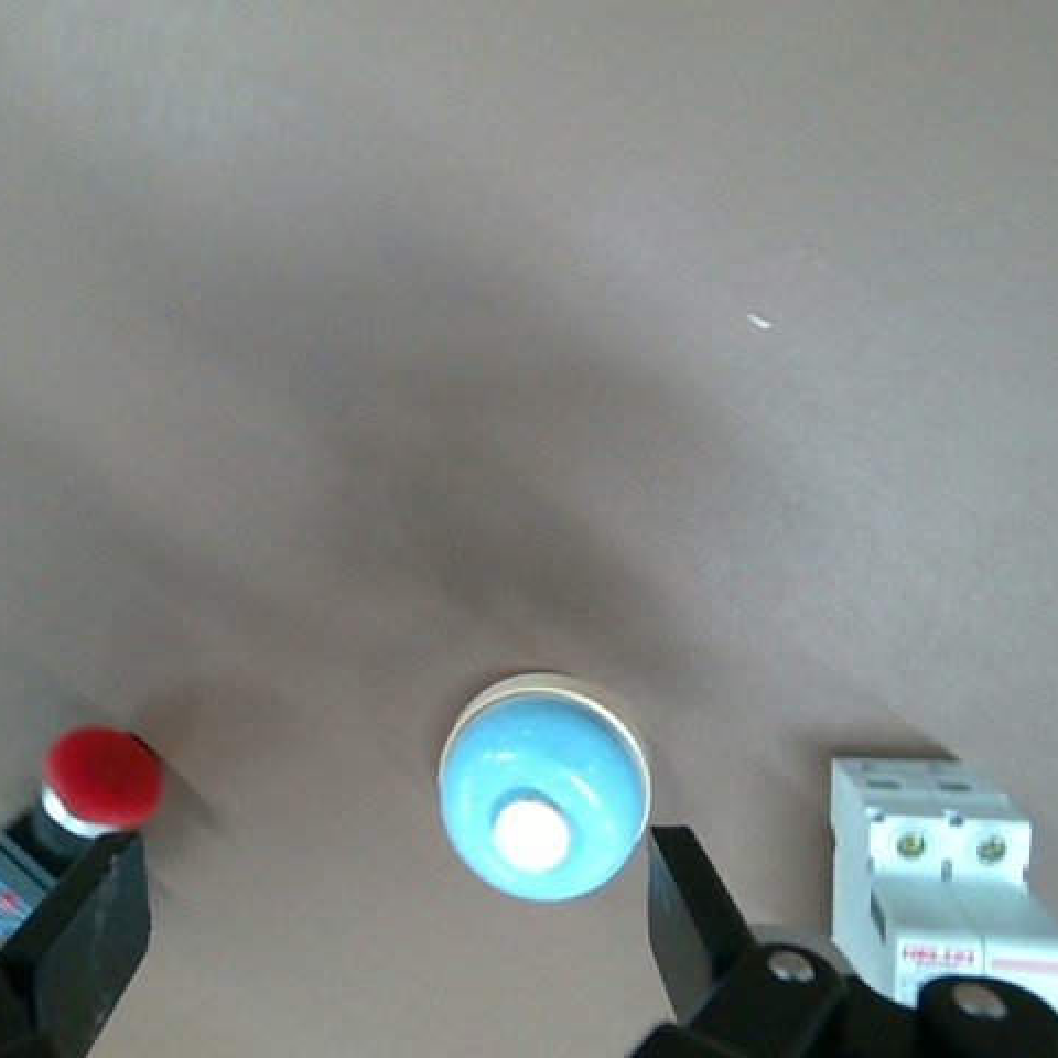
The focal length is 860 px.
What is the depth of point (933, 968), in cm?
18.3
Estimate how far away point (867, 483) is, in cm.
23.3
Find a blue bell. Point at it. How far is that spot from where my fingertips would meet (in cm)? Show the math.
Where the fingertips would meet: at (396, 843), depth ~ 16.4 cm
Blue bell: at (545, 787), depth ~ 22.3 cm
Forward = object depth - fingertip depth = 22.3 - 16.4 = 5.9 cm
Right of the fingertips ~ 3.5 cm
Down from the fingertips ~ 0.7 cm
Straight-line distance = sqrt(forward**2 + right**2 + down**2) = sqrt(5.9**2 + 3.5**2 + 0.7**2) = 6.9 cm
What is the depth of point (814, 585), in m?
0.239
